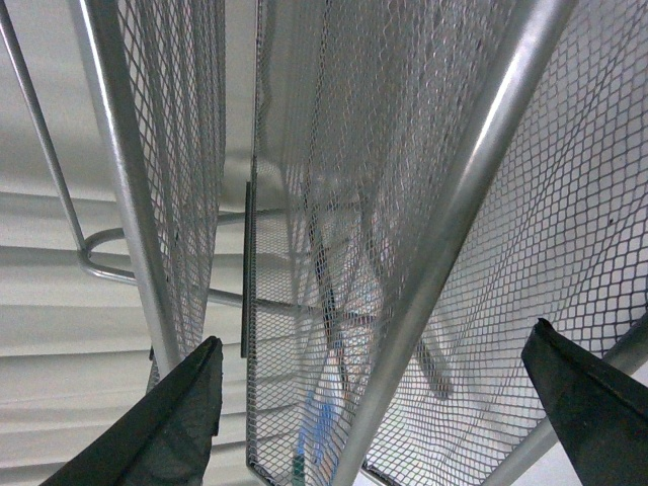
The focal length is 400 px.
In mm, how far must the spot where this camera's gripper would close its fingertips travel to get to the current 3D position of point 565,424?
49

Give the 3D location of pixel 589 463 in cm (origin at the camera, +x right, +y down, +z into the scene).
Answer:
(5.4, 4.4, 8.1)

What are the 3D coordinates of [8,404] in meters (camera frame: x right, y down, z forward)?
(-0.497, 0.247, 0.629)

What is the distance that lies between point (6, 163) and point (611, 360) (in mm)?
513

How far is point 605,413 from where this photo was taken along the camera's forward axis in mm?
76

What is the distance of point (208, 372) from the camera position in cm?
8.8

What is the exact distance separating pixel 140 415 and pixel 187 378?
0.01 metres

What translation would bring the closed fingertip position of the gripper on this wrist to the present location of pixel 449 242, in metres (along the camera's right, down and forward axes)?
(0.019, -0.024, -0.015)

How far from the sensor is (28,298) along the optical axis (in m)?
0.52

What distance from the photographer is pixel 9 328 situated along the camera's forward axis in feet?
1.79

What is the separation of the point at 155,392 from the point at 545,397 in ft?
0.28

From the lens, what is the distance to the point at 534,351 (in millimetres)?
97

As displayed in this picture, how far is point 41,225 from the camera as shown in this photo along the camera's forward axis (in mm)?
452

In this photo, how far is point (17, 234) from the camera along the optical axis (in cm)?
45.2

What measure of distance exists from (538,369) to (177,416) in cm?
8.1

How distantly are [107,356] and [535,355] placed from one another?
67.3 centimetres

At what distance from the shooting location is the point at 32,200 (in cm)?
43.3

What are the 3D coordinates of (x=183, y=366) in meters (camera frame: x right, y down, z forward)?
(-0.030, 0.025, 0.086)

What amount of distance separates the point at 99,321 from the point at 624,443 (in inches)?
25.14

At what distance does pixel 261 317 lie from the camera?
302mm
